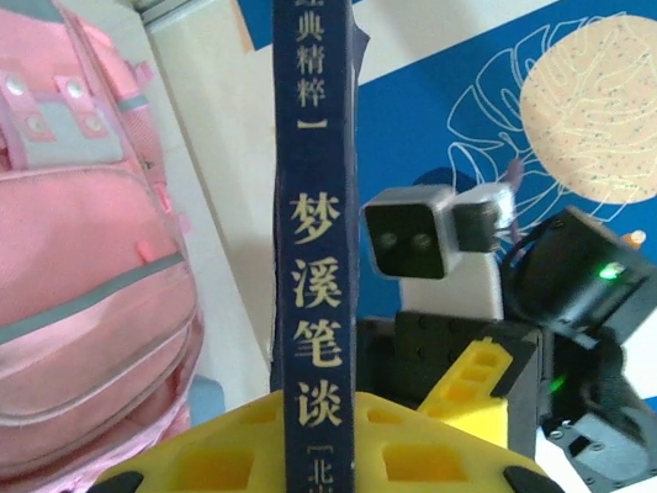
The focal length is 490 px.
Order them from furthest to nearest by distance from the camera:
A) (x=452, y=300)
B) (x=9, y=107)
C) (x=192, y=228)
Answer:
(x=192, y=228) → (x=9, y=107) → (x=452, y=300)

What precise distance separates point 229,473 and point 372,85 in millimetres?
678

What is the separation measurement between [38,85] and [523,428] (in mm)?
411

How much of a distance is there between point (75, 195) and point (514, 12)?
58.8 centimetres

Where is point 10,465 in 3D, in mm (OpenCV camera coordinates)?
(-172, 119, 258)

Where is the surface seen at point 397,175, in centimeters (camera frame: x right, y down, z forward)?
(9.9, -10.2, 70.0)

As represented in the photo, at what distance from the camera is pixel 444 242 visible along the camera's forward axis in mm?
226

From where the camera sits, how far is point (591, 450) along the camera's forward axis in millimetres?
275

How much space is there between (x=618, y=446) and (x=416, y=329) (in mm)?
140

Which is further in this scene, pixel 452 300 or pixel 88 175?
pixel 88 175

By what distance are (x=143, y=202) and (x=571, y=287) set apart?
1.097 feet

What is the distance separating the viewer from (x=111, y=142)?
42.4 cm

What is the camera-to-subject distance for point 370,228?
0.812 ft

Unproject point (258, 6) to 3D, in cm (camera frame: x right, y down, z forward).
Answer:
(-10.5, -35.8, 71.1)

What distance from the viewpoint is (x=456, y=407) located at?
0.165m

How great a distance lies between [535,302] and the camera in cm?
26.7

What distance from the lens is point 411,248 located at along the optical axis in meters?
0.237

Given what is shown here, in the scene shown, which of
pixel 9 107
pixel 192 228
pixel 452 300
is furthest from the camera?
pixel 192 228

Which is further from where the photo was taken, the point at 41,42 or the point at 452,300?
the point at 41,42

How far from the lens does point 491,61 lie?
0.654m

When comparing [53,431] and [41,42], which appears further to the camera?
[41,42]

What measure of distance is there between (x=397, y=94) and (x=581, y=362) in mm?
495

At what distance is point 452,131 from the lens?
2.220ft
